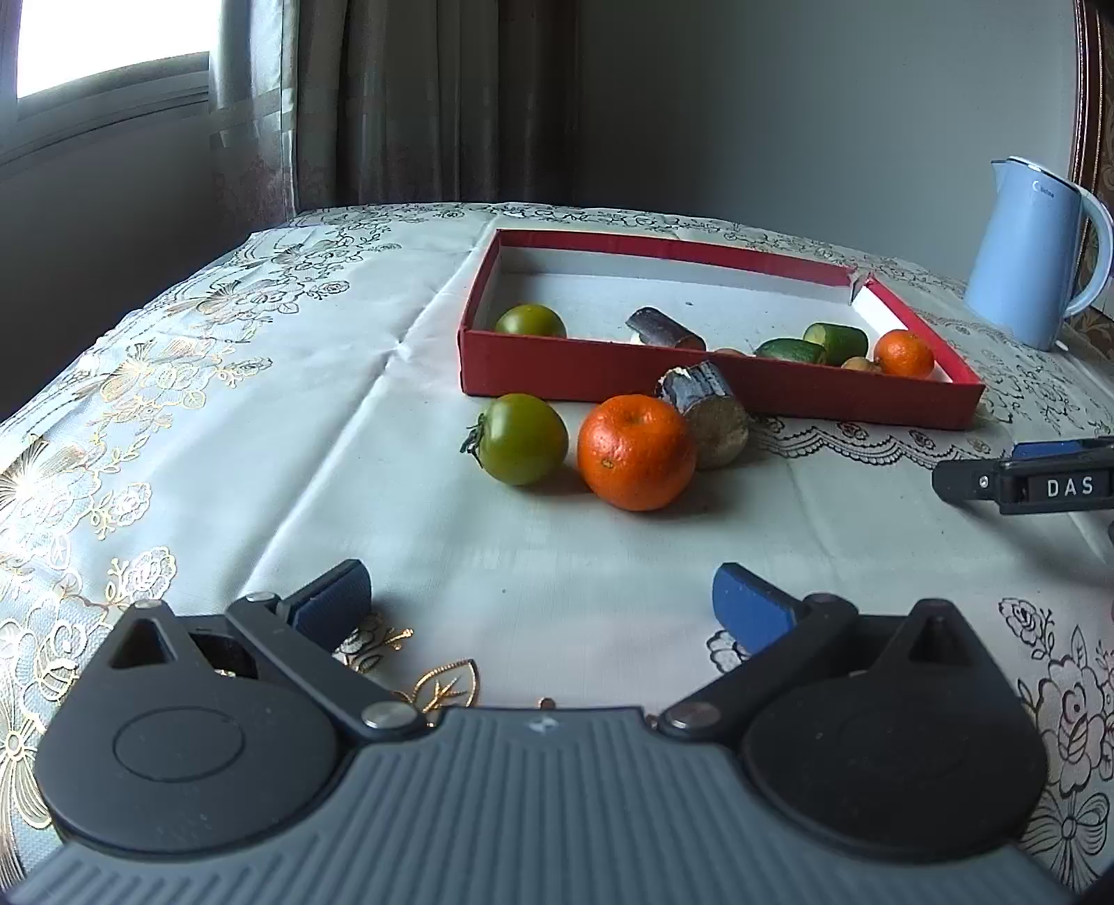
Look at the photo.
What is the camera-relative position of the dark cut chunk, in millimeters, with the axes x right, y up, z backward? (67, 12, -204)
